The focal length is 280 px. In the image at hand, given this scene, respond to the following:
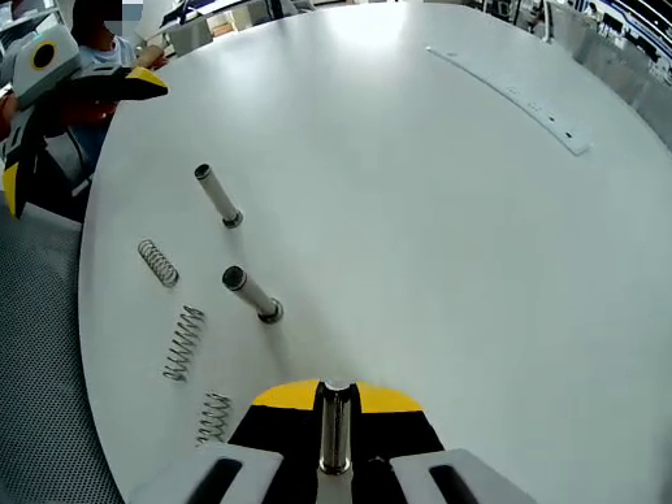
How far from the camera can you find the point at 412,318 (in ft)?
0.53

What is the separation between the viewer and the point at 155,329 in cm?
16.9

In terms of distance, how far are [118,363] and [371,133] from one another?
0.994ft

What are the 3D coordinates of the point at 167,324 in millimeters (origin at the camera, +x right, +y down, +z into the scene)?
(-124, 53, 171)

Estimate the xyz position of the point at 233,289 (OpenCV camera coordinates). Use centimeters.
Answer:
(-4.7, 1.7, 12.0)

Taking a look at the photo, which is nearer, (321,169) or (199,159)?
(321,169)

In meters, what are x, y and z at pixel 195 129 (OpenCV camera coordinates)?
(-0.173, -0.152, 0.285)

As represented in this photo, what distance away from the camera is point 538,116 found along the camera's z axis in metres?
0.26

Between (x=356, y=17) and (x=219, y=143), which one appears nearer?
(x=219, y=143)

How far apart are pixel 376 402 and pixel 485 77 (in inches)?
17.20

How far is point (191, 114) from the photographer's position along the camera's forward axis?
1.009 ft

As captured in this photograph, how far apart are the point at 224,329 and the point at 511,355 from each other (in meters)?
0.19

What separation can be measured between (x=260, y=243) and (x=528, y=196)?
9.09 inches

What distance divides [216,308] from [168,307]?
0.144 feet

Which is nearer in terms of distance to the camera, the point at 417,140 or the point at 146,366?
the point at 146,366

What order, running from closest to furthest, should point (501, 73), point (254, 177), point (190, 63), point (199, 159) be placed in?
point (254, 177)
point (199, 159)
point (501, 73)
point (190, 63)

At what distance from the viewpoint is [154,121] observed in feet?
1.05

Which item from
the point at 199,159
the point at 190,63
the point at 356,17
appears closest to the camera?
the point at 199,159

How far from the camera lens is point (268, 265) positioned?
0.19 m

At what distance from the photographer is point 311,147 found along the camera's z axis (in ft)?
0.79

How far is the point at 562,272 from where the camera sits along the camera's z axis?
164mm

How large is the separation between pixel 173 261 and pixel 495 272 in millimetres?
245

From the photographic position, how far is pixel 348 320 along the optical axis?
0.17 meters
